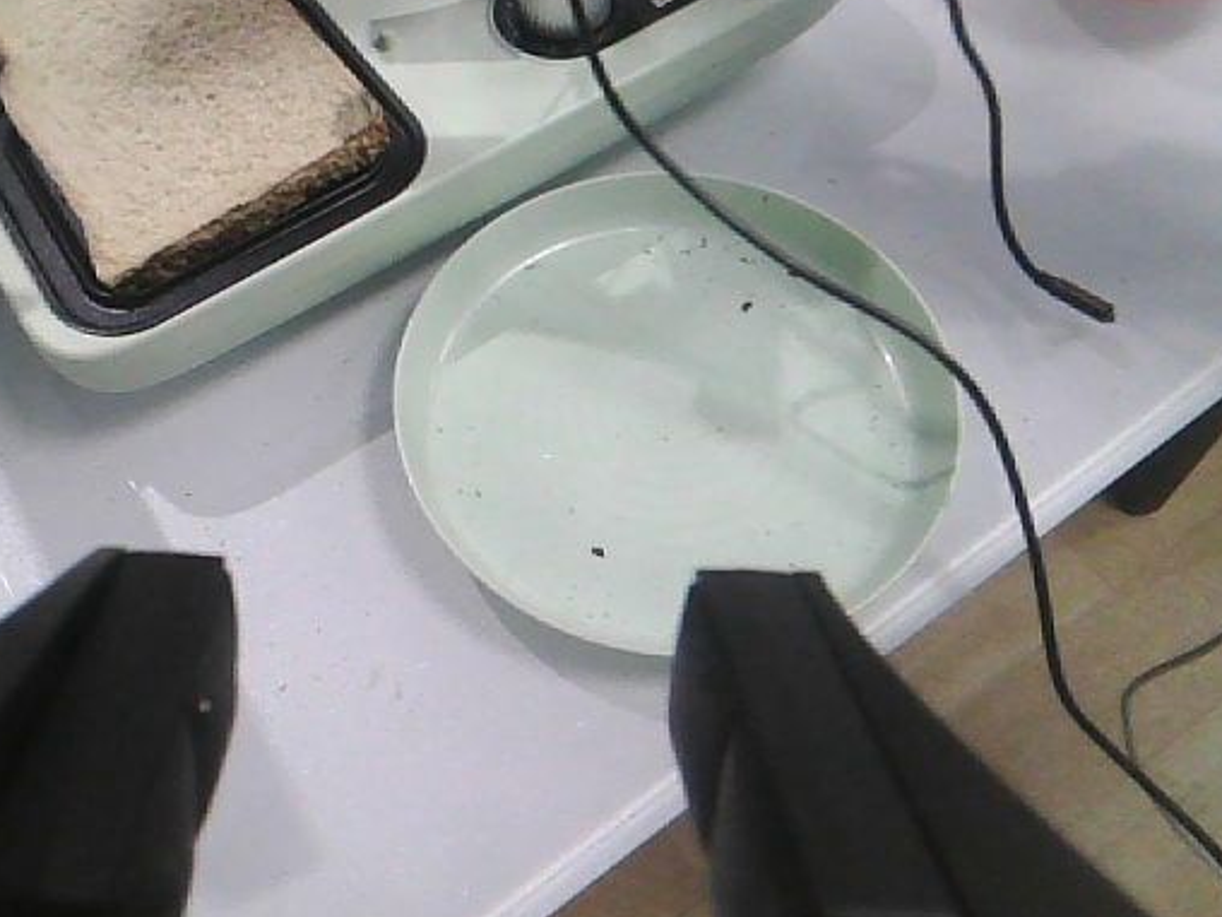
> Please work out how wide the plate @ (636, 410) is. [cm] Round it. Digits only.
18
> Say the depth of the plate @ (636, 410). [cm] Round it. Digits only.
41
